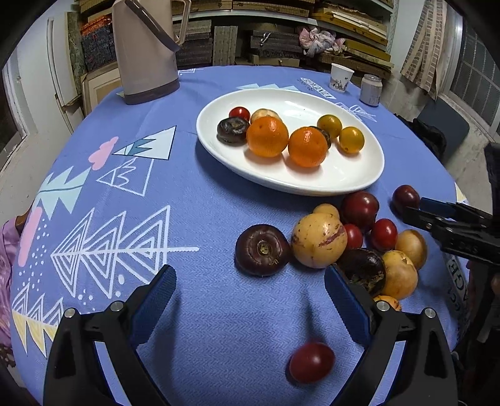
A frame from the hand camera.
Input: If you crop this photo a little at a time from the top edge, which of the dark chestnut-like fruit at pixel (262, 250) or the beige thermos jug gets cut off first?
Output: the beige thermos jug
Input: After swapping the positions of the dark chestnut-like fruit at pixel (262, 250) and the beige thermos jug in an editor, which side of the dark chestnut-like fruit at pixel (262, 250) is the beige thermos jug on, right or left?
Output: right
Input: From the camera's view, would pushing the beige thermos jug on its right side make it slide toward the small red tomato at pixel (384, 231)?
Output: no
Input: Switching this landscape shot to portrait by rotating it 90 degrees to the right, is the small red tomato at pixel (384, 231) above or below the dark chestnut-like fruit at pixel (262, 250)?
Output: below
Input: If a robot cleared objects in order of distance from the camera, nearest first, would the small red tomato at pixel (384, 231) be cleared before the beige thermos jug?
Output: yes
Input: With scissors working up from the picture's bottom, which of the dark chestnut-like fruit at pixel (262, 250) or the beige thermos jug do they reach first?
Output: the dark chestnut-like fruit
